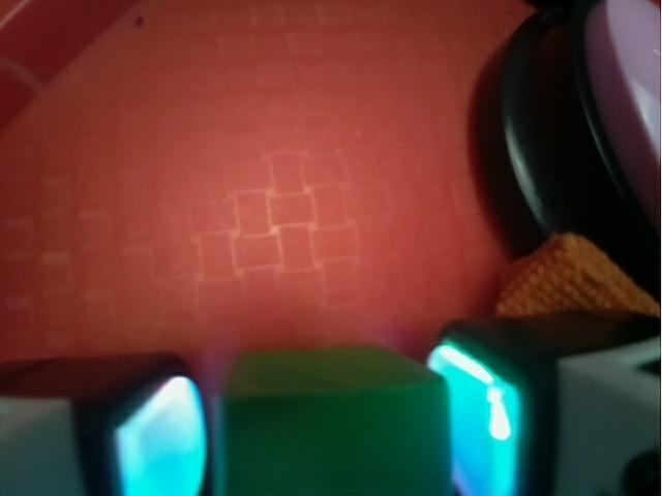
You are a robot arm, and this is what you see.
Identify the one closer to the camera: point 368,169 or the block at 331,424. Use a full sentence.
Depth-wise, of point 368,169 and the block at 331,424, the nearer is the block at 331,424.

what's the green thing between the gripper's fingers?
a green block

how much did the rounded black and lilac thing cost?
can't tell from the photo

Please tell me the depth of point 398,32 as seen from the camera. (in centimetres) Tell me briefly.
By my estimate, point 398,32 is 8.0 cm from the camera.

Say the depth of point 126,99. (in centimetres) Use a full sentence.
Relative to the camera, point 126,99 sits at a depth of 6.9 cm.

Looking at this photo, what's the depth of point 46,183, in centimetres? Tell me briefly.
From the lens, point 46,183 is about 6.5 cm away.

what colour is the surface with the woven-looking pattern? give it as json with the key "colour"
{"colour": "red"}

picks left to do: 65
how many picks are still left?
65 picks

